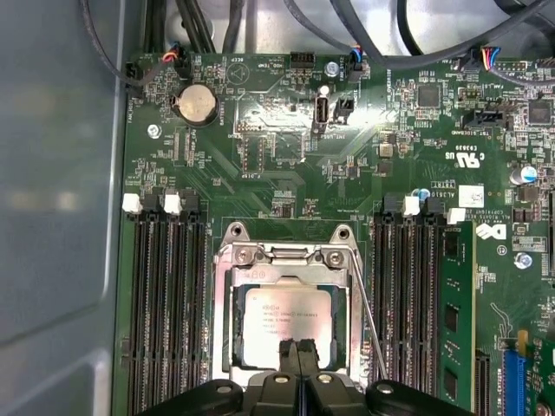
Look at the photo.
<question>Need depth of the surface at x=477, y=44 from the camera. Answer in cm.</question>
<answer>Looks like 17.2 cm.</answer>
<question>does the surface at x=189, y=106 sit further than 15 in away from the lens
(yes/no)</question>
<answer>no</answer>
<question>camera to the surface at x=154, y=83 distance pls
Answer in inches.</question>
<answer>Somewhere near 7.3 in.</answer>
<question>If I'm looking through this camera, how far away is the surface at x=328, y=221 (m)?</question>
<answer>It's 0.180 m away.</answer>
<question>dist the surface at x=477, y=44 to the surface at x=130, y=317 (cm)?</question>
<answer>About 22.5 cm, straight-line.</answer>
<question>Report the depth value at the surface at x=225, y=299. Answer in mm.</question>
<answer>The camera is 177 mm from the surface at x=225, y=299.</answer>
